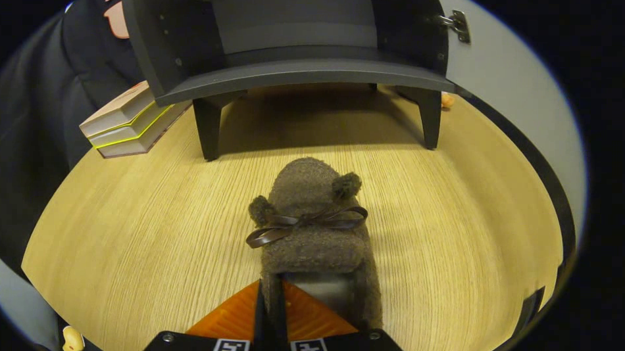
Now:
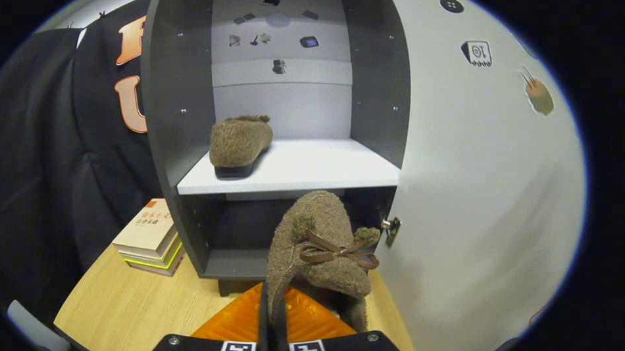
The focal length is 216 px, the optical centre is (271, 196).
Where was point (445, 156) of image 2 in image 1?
out of view
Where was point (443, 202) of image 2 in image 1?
out of view
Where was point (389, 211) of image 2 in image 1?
[442, 10]
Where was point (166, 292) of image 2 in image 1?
[134, 174]
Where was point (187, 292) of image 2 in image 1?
[160, 166]
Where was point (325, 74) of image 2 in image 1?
out of view
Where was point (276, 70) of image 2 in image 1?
out of view
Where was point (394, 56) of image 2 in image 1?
out of view
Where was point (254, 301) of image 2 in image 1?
on the gripper
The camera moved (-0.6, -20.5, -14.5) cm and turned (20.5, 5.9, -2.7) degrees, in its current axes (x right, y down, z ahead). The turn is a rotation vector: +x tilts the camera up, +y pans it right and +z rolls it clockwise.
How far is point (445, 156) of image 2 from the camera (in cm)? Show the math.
Same point in image 1: out of view, so can't triangulate
Depth ≈ 17.2 cm
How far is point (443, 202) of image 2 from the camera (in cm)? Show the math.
Same point in image 1: out of view, so can't triangulate
Depth ≈ 18.2 cm
